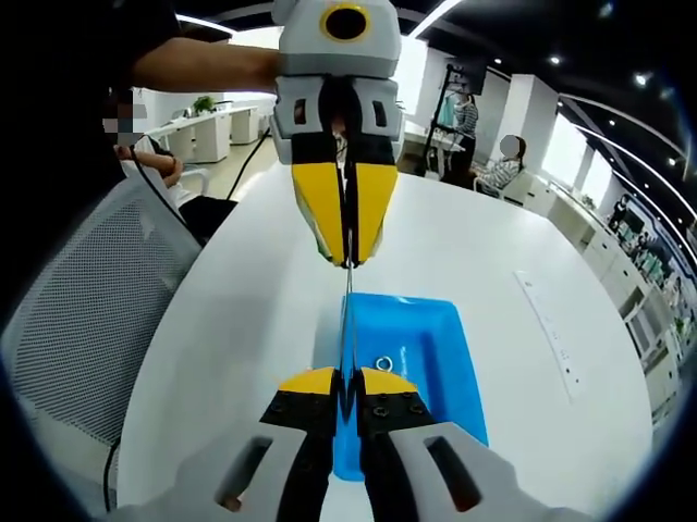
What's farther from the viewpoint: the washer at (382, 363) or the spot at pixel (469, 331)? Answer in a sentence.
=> Of the washer at (382, 363) and the spot at pixel (469, 331), the one sitting further away is the spot at pixel (469, 331).
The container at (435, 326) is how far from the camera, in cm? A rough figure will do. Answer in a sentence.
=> The z-distance from the camera to the container at (435, 326) is 24cm.
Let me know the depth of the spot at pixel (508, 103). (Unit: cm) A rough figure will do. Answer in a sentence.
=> From the viewpoint of this photo, the spot at pixel (508, 103) is 261cm away.
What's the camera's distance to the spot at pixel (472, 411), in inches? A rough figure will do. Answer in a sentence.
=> Relative to the camera, the spot at pixel (472, 411) sits at a depth of 6in.
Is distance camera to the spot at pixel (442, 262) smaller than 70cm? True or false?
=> true
